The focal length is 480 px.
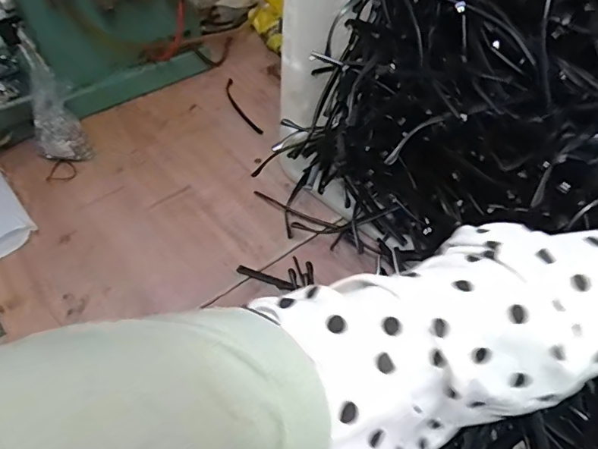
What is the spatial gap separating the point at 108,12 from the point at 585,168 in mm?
573

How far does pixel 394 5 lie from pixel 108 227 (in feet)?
1.335

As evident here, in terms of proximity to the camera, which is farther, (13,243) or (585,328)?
(13,243)

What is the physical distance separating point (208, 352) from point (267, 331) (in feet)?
0.097

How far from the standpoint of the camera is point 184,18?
667 millimetres

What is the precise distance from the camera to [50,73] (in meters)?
0.613

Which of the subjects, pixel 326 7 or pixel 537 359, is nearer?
pixel 537 359

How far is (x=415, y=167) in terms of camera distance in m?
0.521

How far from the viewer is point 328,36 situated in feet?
1.661

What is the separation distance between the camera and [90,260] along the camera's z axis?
1.855 feet

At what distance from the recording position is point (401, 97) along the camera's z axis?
0.465 metres

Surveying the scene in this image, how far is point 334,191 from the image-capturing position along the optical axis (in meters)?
0.609

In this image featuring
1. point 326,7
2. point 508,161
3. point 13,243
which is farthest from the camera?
point 13,243

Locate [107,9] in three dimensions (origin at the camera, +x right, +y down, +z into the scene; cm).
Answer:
(-24.3, -27.3, 61.4)

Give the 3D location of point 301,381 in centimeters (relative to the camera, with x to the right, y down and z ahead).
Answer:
(0.1, 6.5, 20.1)

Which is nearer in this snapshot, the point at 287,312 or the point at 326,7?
the point at 287,312

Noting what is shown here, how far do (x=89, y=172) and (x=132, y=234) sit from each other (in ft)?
0.416

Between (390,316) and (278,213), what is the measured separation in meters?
0.374

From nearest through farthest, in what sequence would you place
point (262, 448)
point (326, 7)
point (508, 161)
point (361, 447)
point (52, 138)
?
1. point (262, 448)
2. point (361, 447)
3. point (508, 161)
4. point (326, 7)
5. point (52, 138)

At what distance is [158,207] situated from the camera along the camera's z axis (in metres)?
0.600

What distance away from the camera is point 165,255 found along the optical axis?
562 mm

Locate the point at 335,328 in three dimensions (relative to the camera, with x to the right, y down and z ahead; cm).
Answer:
(1.7, 4.8, 22.2)

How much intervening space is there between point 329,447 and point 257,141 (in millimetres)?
521
